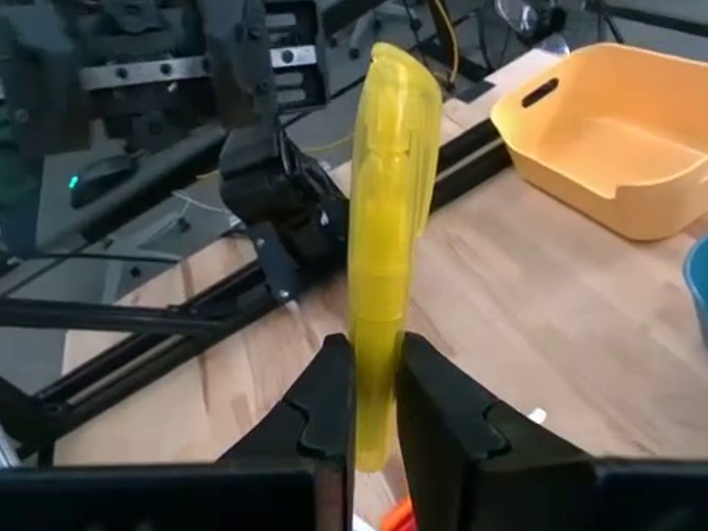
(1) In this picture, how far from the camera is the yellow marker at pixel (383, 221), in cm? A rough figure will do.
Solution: 9 cm
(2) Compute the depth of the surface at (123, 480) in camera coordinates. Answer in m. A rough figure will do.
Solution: 0.03 m
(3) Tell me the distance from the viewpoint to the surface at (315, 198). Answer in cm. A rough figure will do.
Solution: 51 cm
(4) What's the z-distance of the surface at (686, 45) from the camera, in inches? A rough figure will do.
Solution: 82 in
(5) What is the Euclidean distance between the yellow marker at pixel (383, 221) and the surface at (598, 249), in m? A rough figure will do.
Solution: 0.41 m
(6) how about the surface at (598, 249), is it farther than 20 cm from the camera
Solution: yes
